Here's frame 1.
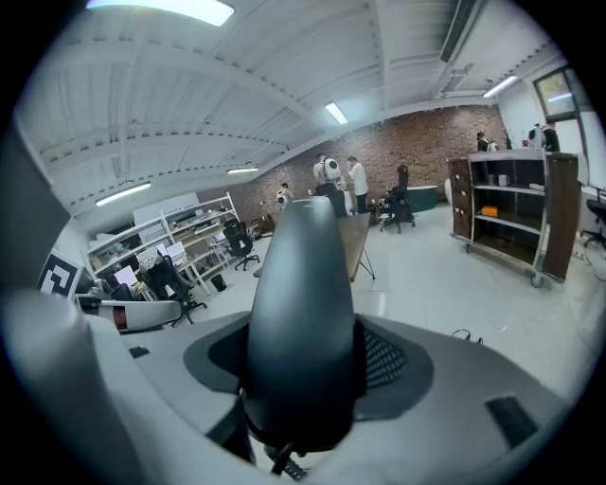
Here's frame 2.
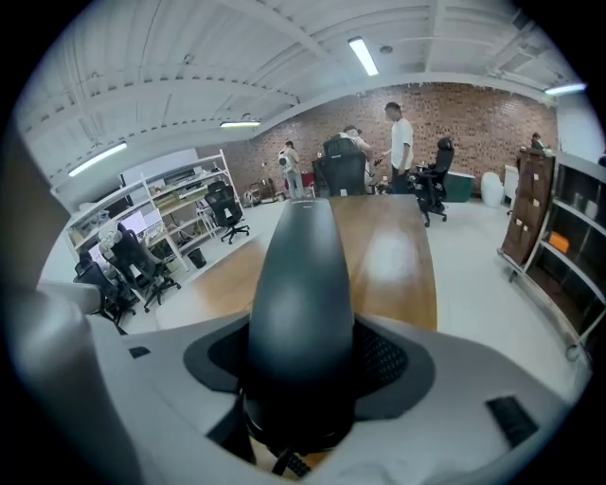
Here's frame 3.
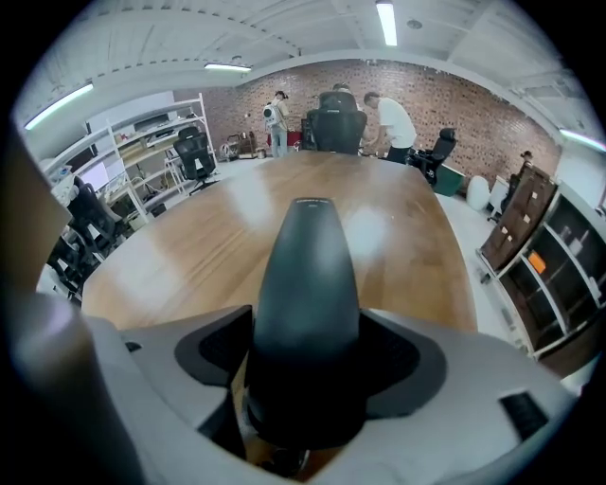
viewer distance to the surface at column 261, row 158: 3.87m
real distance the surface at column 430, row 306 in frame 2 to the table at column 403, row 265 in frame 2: 0.10m
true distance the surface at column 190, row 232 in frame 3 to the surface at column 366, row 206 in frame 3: 0.30m
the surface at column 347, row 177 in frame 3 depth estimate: 0.35m
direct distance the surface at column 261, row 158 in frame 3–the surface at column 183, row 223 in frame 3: 4.52m
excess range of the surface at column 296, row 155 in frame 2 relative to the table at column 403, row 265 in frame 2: 2.75m
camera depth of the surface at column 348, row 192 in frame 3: 0.28m
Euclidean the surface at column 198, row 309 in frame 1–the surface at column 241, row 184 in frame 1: 5.34m
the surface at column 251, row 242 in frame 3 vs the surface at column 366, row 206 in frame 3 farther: the surface at column 366, row 206 in frame 3
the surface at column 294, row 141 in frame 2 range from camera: 3.45m
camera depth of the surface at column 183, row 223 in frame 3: 0.21m
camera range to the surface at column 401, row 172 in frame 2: 1.39m
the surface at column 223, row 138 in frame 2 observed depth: 3.36m
